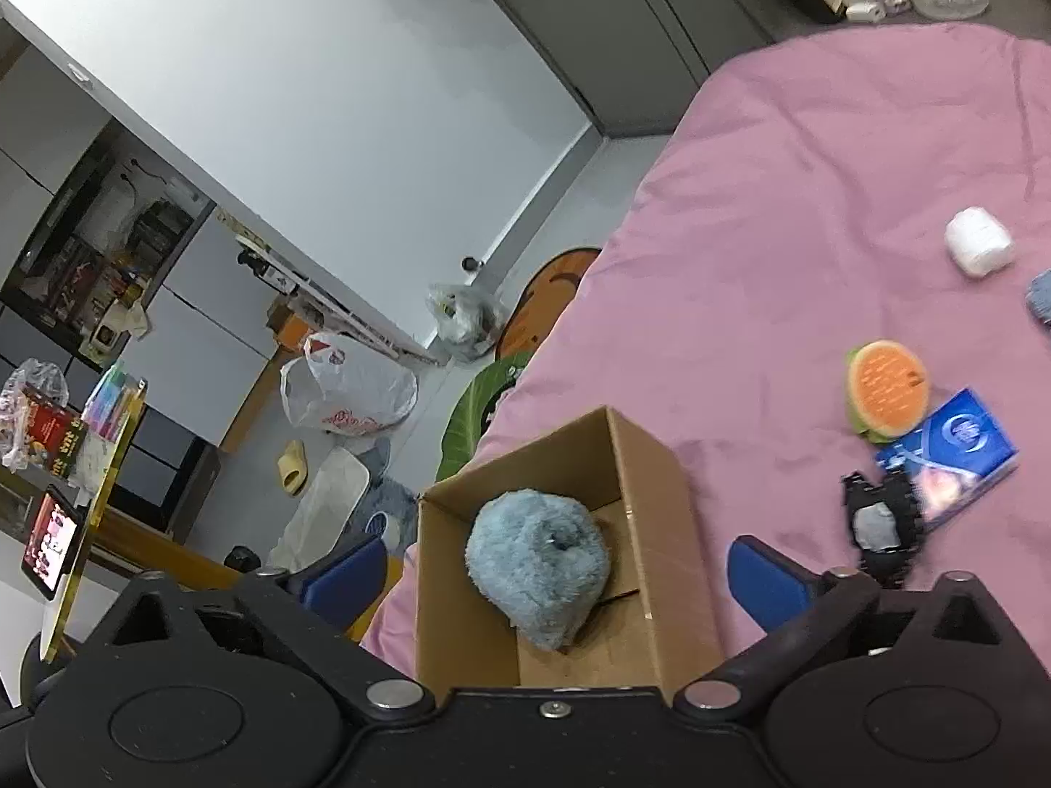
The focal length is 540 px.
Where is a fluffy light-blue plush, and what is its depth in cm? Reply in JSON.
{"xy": [537, 565], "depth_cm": 28.5}
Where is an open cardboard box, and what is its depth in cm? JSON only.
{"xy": [656, 467], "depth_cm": 30.0}
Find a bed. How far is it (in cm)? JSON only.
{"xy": [830, 185], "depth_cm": 37.3}
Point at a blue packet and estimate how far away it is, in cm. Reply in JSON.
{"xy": [949, 456], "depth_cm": 22.4}
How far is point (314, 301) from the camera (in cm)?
153.2
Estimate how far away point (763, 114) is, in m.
0.458
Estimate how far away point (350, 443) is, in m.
1.538
